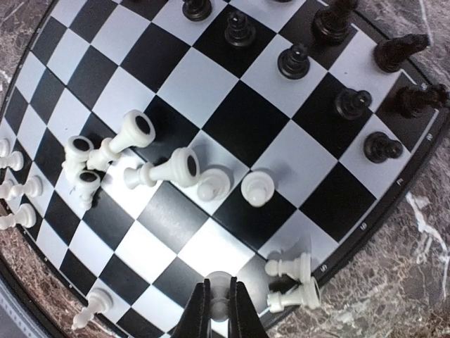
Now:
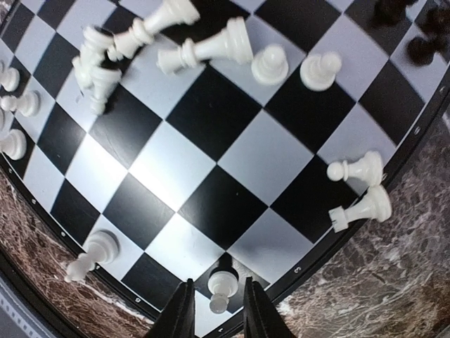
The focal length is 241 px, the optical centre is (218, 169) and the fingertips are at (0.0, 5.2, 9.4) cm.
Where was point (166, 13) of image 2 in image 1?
[125, 138]
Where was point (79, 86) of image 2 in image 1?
[69, 184]
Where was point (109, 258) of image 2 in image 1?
[105, 309]
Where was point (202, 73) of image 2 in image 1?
[159, 187]
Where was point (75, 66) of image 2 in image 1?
[64, 168]
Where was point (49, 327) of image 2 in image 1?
out of view
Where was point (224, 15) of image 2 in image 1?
[178, 131]
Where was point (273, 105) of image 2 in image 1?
[219, 215]
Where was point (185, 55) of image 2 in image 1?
[143, 176]
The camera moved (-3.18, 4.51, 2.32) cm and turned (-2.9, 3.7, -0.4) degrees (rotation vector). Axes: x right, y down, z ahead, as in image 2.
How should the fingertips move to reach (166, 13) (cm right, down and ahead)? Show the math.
In image 1: (125, 138)
Lens distortion: too large to triangulate
Depth by eye ≈ 8.6 cm
Right of the camera ≈ -2.2 cm
Down from the camera ≈ -6.6 cm
Offset = (right, down, depth) - fingertips = (-2.2, -6.6, 8.6) - (0.0, 5.2, 9.4) = (-2.2, -11.8, -0.8) cm
Would closing now pinch that exact spot? no
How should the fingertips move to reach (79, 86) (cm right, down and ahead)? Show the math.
In image 1: (69, 184)
Lens distortion: too large to triangulate
Depth by eye ≈ 11.0 cm
Right of the camera ≈ -7.5 cm
Down from the camera ≈ -4.5 cm
Offset = (right, down, depth) - fingertips = (-7.5, -4.5, 11.0) - (0.0, 5.2, 9.4) = (-7.5, -9.7, 1.6) cm
Would closing now pinch that exact spot? no
